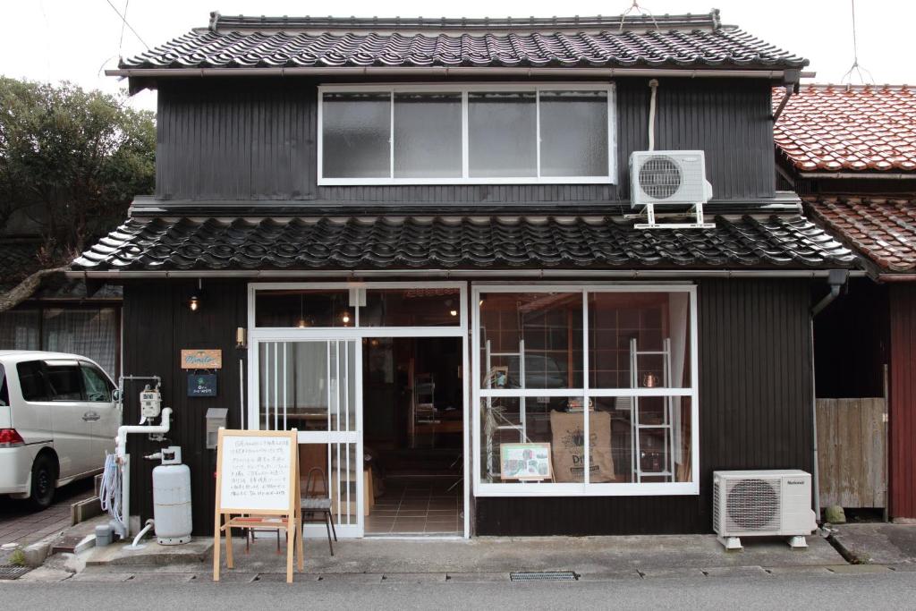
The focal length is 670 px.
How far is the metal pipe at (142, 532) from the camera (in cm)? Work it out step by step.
Opposite edges: (152, 518), (132, 549)
Physical size ≈ 40.8 cm
Size in pixels = √((152 - 132)² + (549 - 518)²) = 37 px
Depth = focal length · physical size / size in pixels = 670 · 40.8 / 37 = 738.8 cm
